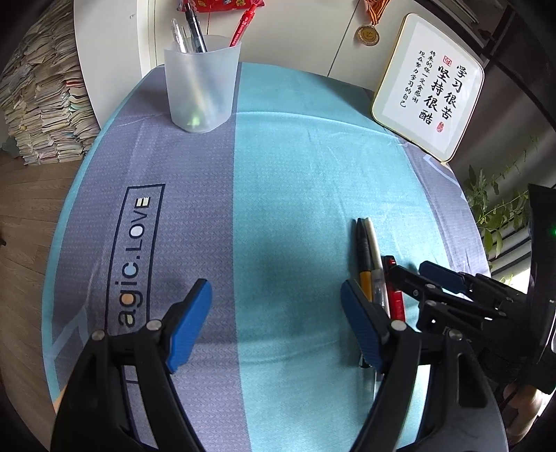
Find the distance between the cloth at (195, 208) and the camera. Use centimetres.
about 16.7 centimetres
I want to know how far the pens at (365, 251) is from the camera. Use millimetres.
about 176 millimetres
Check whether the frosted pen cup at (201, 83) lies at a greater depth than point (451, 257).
no
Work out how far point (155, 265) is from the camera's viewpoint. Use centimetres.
about 13.8 centimetres
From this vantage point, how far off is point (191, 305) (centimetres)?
about 8.9 centimetres
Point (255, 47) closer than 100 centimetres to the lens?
yes
